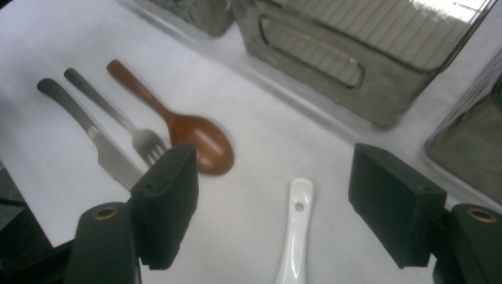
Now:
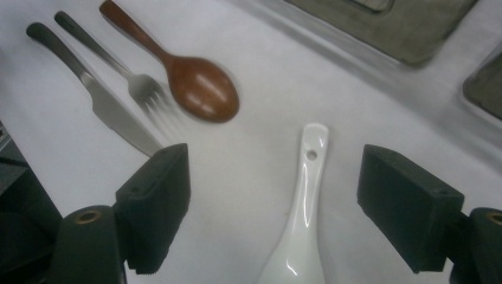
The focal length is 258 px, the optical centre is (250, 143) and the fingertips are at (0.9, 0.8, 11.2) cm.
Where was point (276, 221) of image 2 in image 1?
[268, 268]
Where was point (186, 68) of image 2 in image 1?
[186, 124]
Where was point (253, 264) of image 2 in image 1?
out of view
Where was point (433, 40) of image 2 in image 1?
[399, 106]
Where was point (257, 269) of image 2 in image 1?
out of view
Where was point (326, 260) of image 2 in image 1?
out of view
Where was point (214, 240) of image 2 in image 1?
out of view
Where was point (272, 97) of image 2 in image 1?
[263, 153]
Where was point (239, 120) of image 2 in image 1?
[234, 173]
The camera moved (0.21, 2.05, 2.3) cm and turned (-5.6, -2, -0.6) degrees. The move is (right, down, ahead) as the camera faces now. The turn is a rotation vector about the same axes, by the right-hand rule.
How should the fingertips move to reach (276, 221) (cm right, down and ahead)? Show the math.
Same point in image 1: (268, 268)
Lens distortion: small
Without the rotation = (268, 268) rotated by (5.6, 2, 0.6) degrees = (275, 239)
Parallax in y = 239 − 221 = 18 px
Pixels from centre = 239 − 143 = 96 px
Depth = (focal length × move down − pixels from centre × move ahead) ÷ parallax = (258 × 2.05 − 96 × 2.3) ÷ 18 = (528.9 − 220.8) ÷ 18 = 308.1 ÷ 18 = 17.1 cm
Right of the camera = (x − centre x) × depth ÷ focal length = (276 − 250) × 17.1 ÷ 258 = 1.7 cm
Down from the camera = (y − centre y) × depth ÷ focal length = (221 − 143) × 17.1 ÷ 258 = 5.2 cm
From the fingertips = (right, down, depth) − fingertips = (1.7, 5.2, 17.1) − (0.9, 0.8, 11.2) = (0.8, 4.4, 5.9) cm
Between the fingers? no
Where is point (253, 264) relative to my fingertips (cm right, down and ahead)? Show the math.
Same point in image 1: out of view, so can't triangulate
Depth by eye ≈ 16.0 cm
Right of the camera = (x − centre x) × depth ÷ focal length = (253 − 250) × 16.0 ÷ 258 = 0.2 cm
Down from the camera = (y − centre y) × depth ÷ focal length = (264 − 143) × 16.0 ÷ 258 = 7.5 cm
From the fingertips = (right, down, depth) − fingertips = (0.2, 7.5, 16.0) − (0.9, 0.8, 11.2) = (-0.7, 6.7, 4.8) cm
Between the fingers? no
